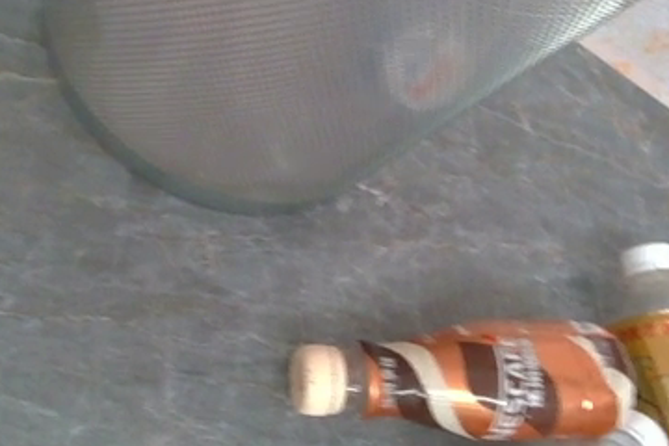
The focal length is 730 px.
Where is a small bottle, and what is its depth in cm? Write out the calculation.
Position in the image: (493, 380)
Endpoints: (290, 380), (630, 380)
Apparent size = 630 − 290 = 340 px
True size ≈ 16.6 cm
Distance = focal length × true size ÷ apparent size = 730 × 16.6 ÷ 340 = 35.6 cm
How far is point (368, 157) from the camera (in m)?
0.333
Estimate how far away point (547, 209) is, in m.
0.465
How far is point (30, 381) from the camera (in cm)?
31.0
